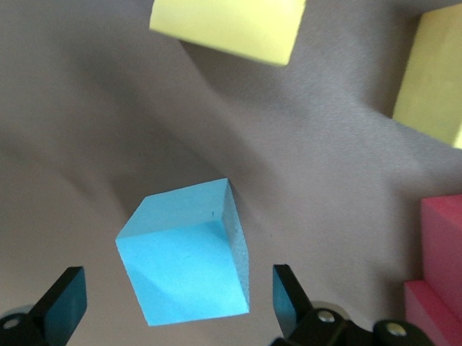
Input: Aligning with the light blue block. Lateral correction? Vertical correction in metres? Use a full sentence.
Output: The end effector points straight at the light blue block after shifting 0.002 m to the right and 0.008 m up.
